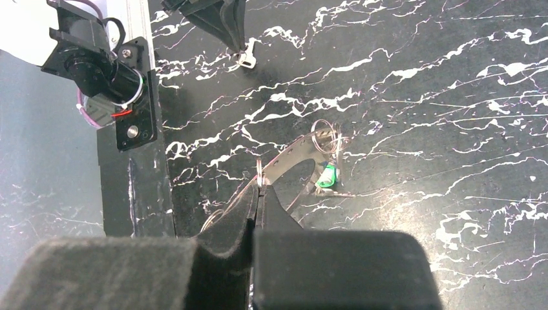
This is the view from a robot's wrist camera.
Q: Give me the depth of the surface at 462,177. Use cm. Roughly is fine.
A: 30 centimetres.
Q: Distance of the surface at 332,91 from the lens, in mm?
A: 361 millimetres.
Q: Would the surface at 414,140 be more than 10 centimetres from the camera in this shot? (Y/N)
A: Y.
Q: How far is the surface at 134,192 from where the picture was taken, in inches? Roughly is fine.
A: 16 inches.
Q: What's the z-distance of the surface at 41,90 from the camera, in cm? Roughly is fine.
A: 53 centimetres.
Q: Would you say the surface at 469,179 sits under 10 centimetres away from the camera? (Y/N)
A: N.
